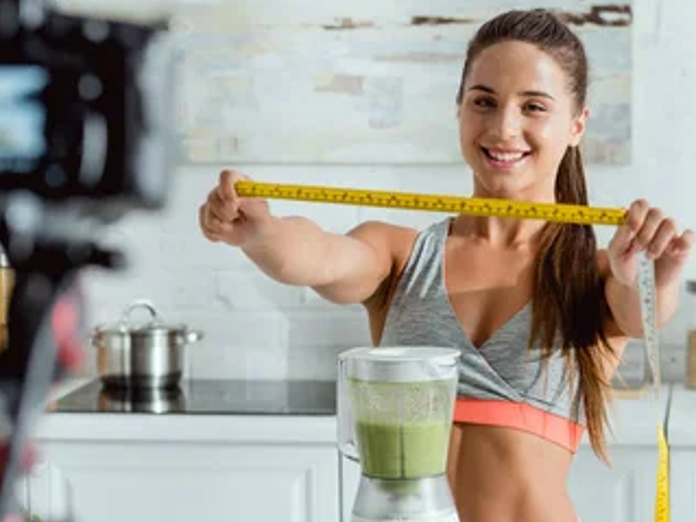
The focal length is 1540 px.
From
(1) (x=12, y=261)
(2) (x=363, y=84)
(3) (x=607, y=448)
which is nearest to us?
(1) (x=12, y=261)

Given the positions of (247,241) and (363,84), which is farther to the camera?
(363,84)

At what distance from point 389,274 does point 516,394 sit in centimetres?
28

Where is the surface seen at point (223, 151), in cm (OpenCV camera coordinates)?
(-29, -25, 359)

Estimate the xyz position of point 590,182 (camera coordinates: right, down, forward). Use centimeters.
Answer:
(55, -18, 349)

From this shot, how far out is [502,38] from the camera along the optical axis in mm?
2164

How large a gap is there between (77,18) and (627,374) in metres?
2.92

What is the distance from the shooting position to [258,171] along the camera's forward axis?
360 cm

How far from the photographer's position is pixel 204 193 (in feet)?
11.7

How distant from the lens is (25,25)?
0.59m

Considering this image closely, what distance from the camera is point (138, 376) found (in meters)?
3.37

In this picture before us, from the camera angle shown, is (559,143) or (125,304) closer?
(559,143)

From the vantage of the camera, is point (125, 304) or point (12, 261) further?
point (125, 304)

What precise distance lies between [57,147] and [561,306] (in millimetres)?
1627

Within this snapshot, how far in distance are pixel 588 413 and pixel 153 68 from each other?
1.62 meters

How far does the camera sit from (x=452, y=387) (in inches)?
68.4

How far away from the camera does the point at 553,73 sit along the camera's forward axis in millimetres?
2156

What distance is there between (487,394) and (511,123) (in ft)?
1.23

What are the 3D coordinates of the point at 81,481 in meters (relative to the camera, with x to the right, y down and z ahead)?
(-0.54, 0.45, 3.15)

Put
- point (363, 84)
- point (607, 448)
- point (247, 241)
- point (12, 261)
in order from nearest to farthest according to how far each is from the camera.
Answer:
point (12, 261) → point (247, 241) → point (607, 448) → point (363, 84)

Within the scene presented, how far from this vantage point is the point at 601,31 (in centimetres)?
344

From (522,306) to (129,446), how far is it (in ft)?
3.94

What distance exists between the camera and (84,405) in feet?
10.6
